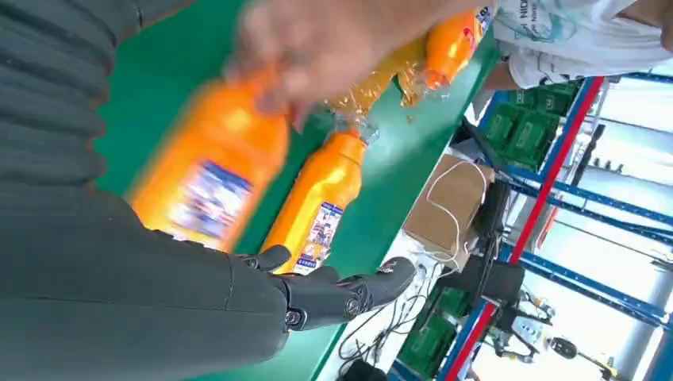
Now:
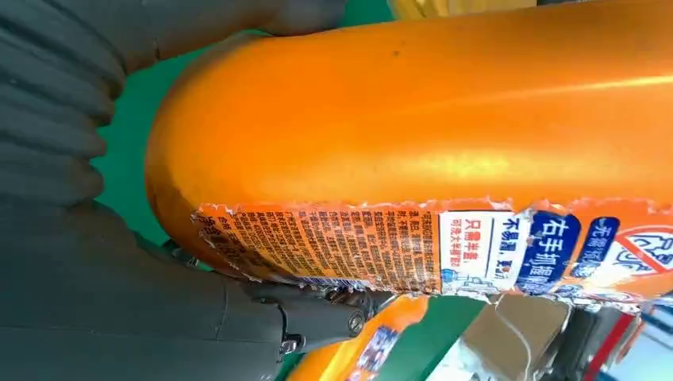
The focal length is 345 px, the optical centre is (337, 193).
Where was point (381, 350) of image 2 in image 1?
[328, 224]
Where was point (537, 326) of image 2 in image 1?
[462, 203]
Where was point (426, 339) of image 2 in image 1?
[371, 231]
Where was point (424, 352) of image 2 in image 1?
[372, 243]
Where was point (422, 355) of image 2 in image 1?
[370, 247]
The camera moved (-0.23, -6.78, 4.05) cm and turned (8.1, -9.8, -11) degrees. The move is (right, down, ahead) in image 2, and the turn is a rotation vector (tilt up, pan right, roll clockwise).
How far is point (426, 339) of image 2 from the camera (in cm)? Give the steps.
In image 1: (371, 231)
Lens distortion: small
Without the rotation = (371, 231) rotated by (-8.1, 9.8, 11) degrees = (420, 295)
Disparity in y = 295 − 339 = -44 px
Pixels from centre = 295 − 193 = 102 px
Depth = (focal length × move down − pixels from centre × move ahead) / disparity = (345 × (-6.78) − 102 × 4.05) / (-44) = (-2339.1 − 413.1) / (-44) = -2752.2 / (-44) = 62.5 cm
